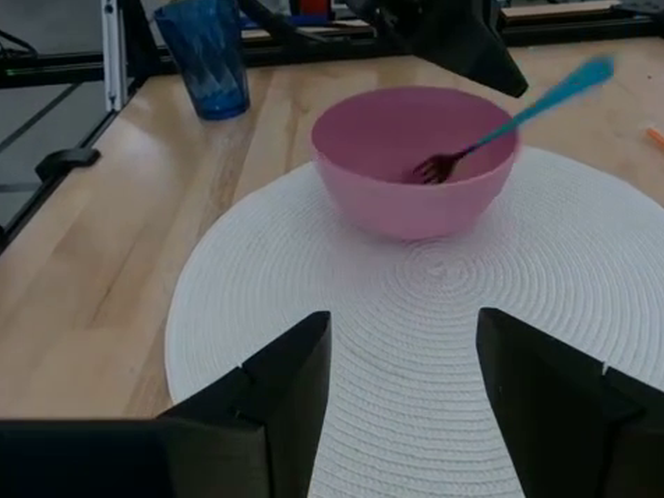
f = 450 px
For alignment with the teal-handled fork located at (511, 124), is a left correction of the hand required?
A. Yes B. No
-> B
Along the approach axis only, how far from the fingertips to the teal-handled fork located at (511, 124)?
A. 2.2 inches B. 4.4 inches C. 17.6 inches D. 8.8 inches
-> D
